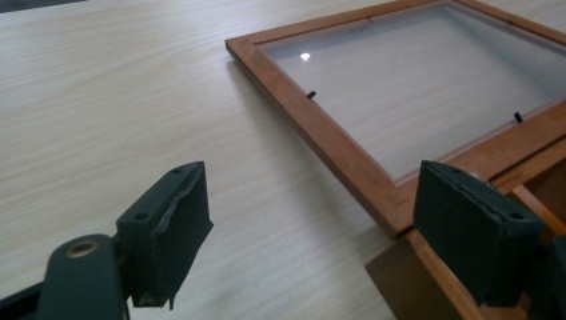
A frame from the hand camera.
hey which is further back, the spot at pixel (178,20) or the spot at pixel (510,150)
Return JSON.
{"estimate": "spot at pixel (178,20)"}
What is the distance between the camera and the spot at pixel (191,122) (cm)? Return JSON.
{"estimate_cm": 20.3}
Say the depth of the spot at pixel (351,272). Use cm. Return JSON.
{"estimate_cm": 15.7}
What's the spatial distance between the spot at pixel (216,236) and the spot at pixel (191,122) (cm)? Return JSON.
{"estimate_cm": 8.6}
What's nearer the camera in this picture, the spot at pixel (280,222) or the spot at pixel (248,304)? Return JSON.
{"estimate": "spot at pixel (248,304)"}
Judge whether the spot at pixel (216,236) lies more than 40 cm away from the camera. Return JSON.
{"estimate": false}
